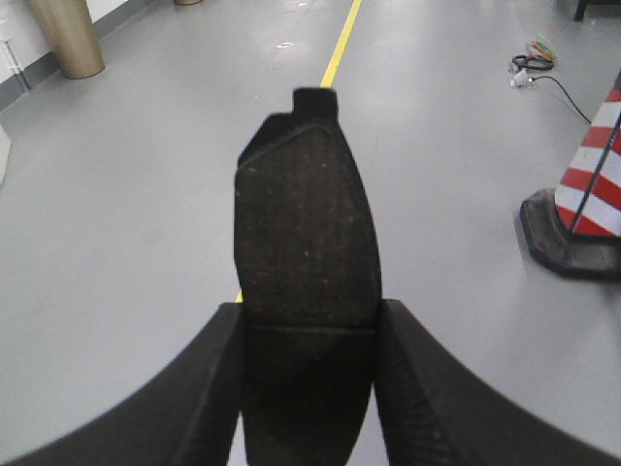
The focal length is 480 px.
Operator: The spot at pixel column 448, row 378 is how far from the camera?
Robot: About 0.09 meters from the camera.
Operator: How far apart, point to point, are the tan cylindrical bin at column 65, row 38 and the spot at pixel column 448, row 378?
Robot: My estimate is 3.14 meters.
Operator: camera to the tan cylindrical bin at column 65, row 38 distance pls
Robot: 2.71 meters or so.
Operator: Length of the straight line joining the spot at pixel column 250, row 108 and the spot at pixel column 535, row 82?
Robot: Approximately 1.41 meters.
